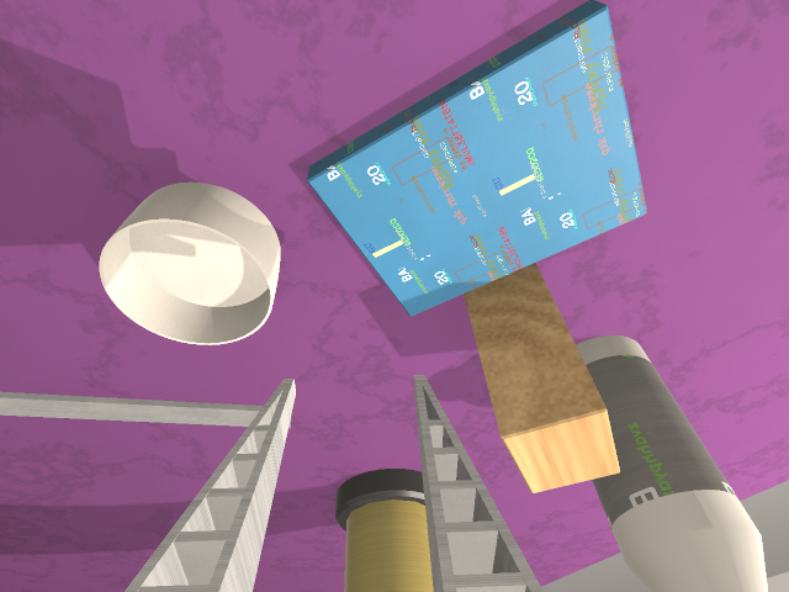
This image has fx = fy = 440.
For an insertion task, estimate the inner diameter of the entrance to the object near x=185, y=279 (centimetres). 6
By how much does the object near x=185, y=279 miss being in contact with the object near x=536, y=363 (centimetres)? 9
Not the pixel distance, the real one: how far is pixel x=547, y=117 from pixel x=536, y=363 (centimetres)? 9
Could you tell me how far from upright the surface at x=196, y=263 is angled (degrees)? 90
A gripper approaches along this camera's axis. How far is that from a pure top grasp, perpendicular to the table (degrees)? 41
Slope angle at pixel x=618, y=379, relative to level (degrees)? 90
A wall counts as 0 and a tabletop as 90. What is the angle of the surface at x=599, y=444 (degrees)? 90
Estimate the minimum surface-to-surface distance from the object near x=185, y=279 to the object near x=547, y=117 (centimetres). 3
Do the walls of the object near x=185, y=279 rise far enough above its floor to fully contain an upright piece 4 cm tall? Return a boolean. False
